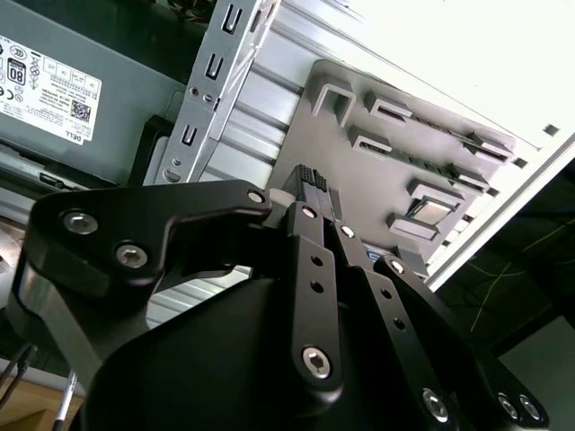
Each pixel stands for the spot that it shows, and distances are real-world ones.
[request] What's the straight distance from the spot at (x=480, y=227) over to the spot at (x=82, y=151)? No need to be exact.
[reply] 41 cm
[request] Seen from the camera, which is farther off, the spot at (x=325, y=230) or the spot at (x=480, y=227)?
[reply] The spot at (x=480, y=227)
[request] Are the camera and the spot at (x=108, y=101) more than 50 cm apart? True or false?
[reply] False
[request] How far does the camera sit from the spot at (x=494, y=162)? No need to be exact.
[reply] 34 cm
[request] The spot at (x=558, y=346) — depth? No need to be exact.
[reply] 157 cm
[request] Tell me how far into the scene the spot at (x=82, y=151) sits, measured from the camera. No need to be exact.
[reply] 21 cm
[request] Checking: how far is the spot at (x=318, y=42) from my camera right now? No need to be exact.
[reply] 32 cm
